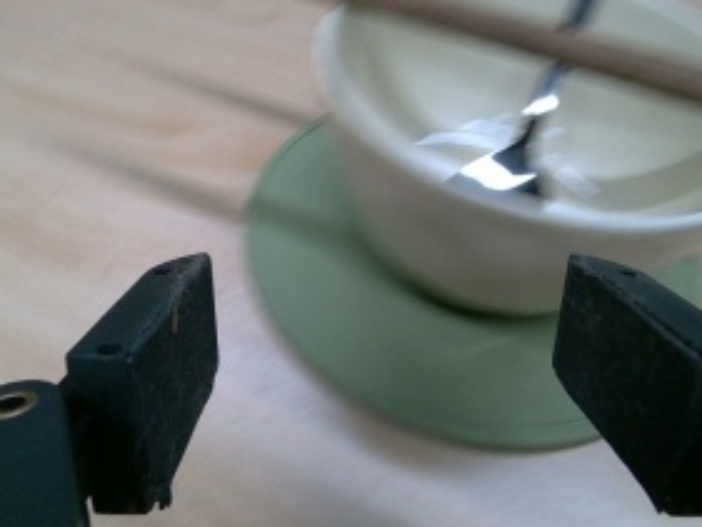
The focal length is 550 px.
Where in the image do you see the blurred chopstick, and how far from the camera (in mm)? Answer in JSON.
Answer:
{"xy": [610, 58], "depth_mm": 133}

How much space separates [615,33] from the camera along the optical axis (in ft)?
0.593

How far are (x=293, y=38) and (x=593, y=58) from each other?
0.588ft

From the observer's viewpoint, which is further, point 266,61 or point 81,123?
point 266,61

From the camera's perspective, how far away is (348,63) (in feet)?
0.512

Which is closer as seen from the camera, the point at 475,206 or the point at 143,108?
the point at 475,206

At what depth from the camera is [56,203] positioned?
193 millimetres

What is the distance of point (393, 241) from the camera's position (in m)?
0.144

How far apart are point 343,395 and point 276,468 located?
27mm

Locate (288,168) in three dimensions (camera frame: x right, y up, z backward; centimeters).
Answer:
(-2.4, 3.6, -20.7)

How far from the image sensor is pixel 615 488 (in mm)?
144

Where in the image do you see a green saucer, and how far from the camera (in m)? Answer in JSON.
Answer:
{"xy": [375, 348], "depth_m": 0.160}

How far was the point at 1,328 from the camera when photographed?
0.159m

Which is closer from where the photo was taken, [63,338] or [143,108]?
[63,338]

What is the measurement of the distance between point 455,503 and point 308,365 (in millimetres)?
54

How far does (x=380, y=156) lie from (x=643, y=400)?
0.229ft

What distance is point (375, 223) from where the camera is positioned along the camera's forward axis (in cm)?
14.6

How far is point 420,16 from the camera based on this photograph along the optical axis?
146 millimetres

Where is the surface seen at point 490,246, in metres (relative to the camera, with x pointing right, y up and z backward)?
(0.030, 0.004, -0.119)

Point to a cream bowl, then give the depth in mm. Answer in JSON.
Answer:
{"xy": [513, 241], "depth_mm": 115}
